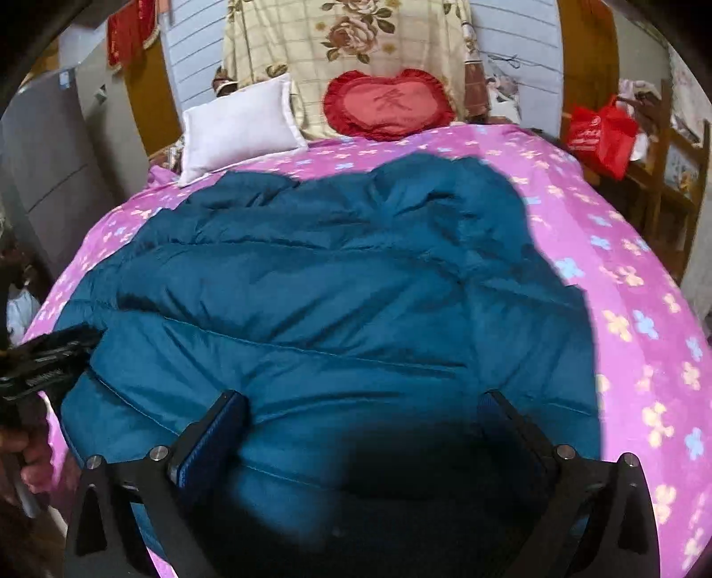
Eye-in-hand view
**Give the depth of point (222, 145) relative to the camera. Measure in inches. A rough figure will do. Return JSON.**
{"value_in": 26}

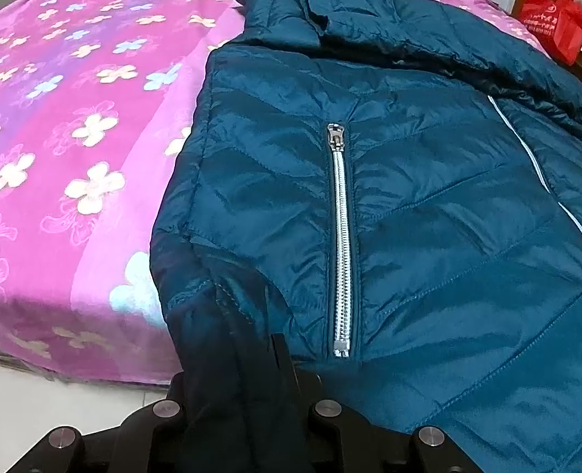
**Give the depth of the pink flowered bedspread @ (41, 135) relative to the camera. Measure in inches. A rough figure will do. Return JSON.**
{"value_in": 8}

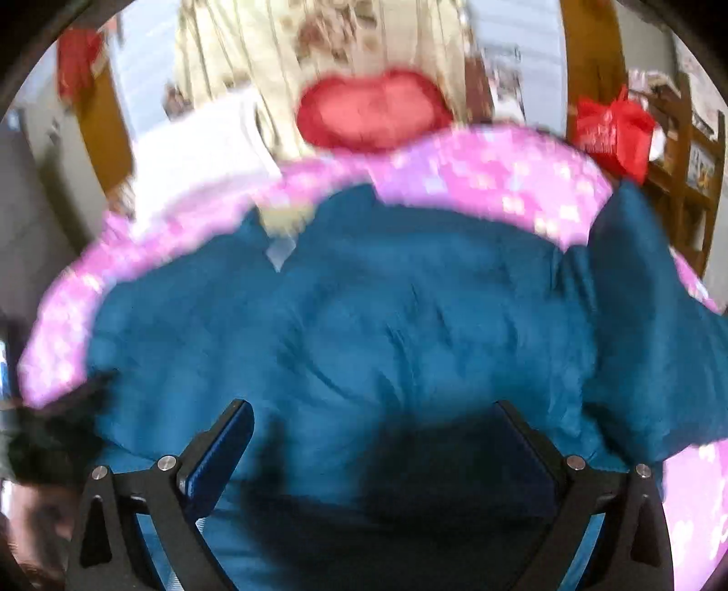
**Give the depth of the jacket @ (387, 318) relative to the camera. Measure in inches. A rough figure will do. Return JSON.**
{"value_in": 8}

